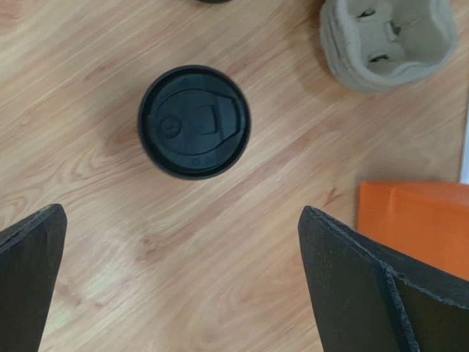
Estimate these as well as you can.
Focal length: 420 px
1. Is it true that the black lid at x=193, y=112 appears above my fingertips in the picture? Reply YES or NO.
YES.
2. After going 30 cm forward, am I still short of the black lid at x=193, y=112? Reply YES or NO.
NO.
